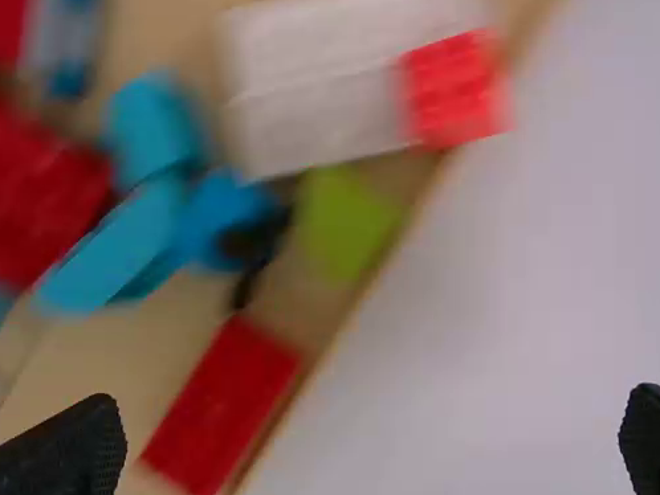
Q: to get to the small red block, which way does the gripper go and how far on each axis
(Unit: millimeters)
A: right by 28 millimetres / up by 38 millimetres / forward by 111 millimetres
